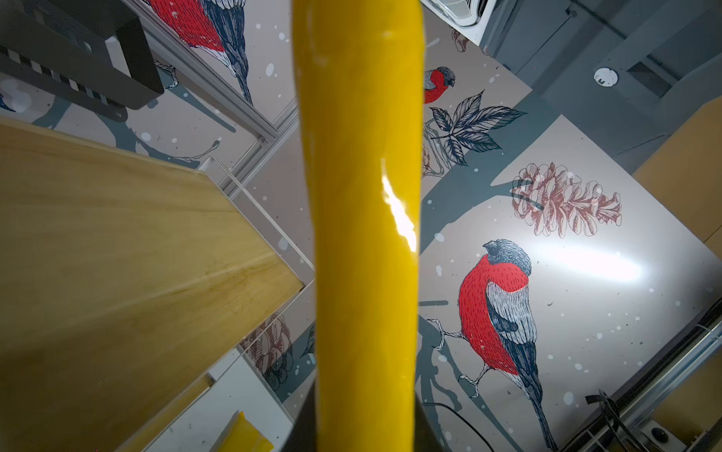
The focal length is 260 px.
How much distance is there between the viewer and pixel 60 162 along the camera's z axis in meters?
0.169

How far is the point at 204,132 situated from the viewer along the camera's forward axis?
0.578m

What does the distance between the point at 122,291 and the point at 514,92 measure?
30.63 inches

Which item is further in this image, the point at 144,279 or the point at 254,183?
the point at 254,183

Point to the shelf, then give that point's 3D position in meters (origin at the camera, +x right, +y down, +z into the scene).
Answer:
(113, 234), at (-0.157, 0.005, 0.162)

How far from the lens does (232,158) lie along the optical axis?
0.693 metres

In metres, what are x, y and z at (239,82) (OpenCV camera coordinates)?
(-0.264, -0.289, 0.549)

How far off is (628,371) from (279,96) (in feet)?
3.345

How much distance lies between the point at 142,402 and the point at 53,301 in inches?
2.24

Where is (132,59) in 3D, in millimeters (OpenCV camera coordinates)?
(-282, -192, 311)

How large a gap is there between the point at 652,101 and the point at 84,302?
105.61 inches

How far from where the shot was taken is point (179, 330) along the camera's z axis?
5.93 inches

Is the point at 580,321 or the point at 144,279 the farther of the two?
the point at 580,321

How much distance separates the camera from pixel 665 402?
1.846 ft

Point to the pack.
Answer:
[363,234]

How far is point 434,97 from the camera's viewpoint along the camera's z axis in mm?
660

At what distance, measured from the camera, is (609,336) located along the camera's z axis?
590 mm

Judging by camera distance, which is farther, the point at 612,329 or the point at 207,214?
the point at 612,329

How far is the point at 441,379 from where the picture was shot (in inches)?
25.12
